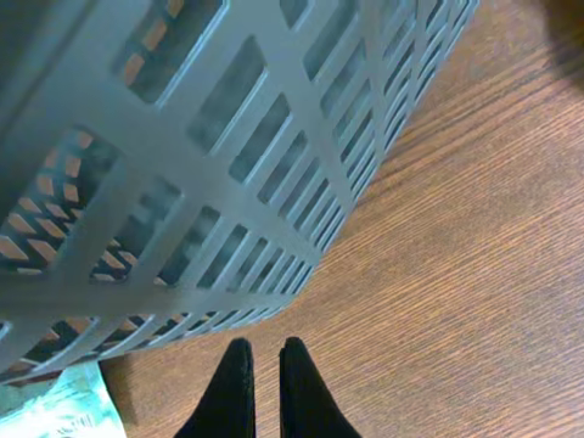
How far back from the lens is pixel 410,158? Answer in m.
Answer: roughly 0.290 metres
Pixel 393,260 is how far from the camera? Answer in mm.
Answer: roughly 274 millimetres
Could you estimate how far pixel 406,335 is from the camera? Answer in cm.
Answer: roughly 25.8 centimetres
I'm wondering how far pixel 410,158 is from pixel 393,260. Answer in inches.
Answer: roughly 3.0 inches
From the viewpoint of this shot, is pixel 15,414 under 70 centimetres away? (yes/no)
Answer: yes
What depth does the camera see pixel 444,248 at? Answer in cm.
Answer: roughly 26.5 centimetres
